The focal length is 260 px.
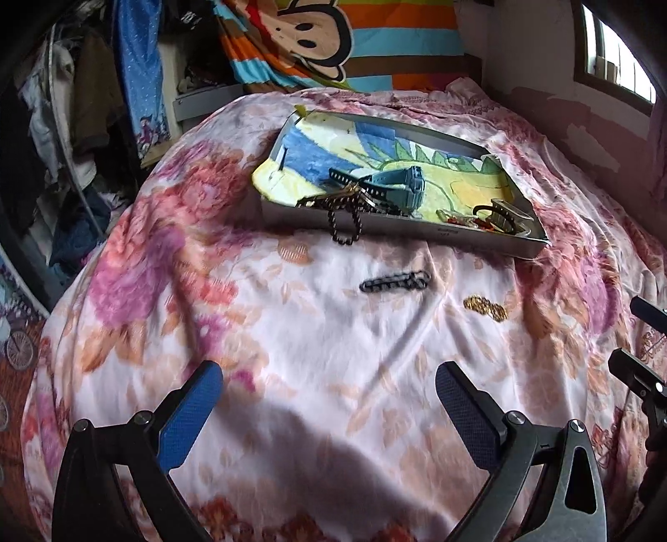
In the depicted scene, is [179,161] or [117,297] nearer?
[117,297]

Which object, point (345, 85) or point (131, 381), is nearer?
point (131, 381)

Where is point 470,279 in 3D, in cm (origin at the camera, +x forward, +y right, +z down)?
(23.0, 14.1, -1.1)

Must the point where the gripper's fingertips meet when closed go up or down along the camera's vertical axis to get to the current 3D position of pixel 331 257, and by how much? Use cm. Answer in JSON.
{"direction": "up", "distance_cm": 6.3}

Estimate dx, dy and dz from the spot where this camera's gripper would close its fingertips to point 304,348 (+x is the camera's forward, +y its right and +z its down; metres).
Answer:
(0.039, -0.017, 0.004)

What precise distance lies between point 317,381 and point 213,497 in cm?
10.2

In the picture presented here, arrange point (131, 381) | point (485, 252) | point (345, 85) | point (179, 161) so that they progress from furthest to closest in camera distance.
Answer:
point (345, 85) → point (179, 161) → point (485, 252) → point (131, 381)

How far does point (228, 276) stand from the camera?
0.620ft

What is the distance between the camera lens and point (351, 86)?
111.7 centimetres

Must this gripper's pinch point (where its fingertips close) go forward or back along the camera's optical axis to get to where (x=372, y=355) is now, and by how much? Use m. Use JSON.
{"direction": "forward", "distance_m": 0.040}

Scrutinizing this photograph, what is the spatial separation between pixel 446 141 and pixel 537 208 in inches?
7.83

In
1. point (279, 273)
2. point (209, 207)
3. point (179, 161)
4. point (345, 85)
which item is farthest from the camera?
point (345, 85)

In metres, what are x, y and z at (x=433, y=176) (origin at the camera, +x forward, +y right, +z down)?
(0.319, 0.149, -0.162)

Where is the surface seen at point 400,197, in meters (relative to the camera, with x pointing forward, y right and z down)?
(0.249, 0.074, -0.097)

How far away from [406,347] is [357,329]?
1.49 inches

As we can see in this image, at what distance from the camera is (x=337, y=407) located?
0.145 m

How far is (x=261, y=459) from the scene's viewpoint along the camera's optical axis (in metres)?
0.119

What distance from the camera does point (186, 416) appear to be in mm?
72

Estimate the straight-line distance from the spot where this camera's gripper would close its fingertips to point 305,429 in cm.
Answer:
4.0

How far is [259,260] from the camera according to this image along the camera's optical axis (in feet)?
0.672

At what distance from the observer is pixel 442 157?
1.165ft

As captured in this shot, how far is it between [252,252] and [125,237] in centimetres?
19.5

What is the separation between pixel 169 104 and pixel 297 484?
149.2 centimetres

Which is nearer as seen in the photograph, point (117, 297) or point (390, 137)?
point (117, 297)

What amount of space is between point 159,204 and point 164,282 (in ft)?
0.511

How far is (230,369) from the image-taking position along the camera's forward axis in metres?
0.135

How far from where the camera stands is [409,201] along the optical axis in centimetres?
24.8
